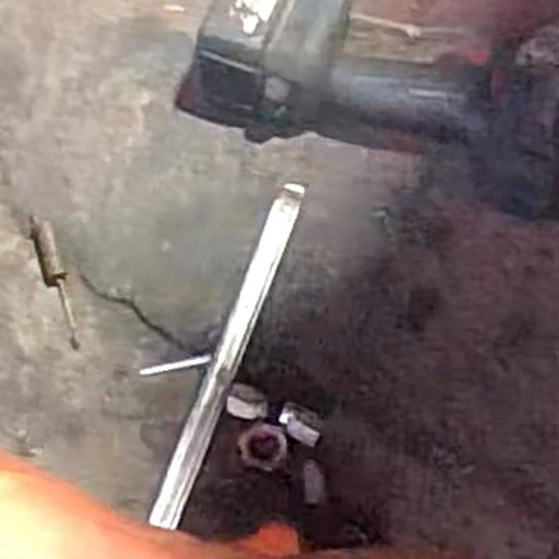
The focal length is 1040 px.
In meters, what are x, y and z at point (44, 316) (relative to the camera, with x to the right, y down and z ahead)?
(-0.152, 0.024, 0.666)

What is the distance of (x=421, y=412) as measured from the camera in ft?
2.040

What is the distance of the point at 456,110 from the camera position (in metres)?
0.666

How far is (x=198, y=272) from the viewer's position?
0.654 meters

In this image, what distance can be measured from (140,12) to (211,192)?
16.3 cm

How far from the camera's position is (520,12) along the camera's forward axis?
2.326 feet

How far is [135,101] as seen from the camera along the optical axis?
70.9 centimetres

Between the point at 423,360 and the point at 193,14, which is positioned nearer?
the point at 423,360

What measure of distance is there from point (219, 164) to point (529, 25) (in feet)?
0.742

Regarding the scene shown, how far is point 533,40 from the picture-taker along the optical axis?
2.215 ft

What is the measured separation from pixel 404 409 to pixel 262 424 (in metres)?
0.086

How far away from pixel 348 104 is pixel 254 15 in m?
0.081

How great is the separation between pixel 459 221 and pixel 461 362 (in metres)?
0.093

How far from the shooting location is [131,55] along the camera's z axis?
0.728m

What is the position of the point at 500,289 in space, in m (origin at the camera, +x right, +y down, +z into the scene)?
(0.136, 0.006, 0.649)

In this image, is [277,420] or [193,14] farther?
[193,14]

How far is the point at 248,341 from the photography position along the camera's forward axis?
63.4 cm

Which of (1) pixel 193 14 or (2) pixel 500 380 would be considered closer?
(2) pixel 500 380

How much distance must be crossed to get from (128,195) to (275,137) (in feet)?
0.347

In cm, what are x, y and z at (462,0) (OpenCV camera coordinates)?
(12.8, -19.6, 73.2)

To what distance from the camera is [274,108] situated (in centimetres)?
65.8
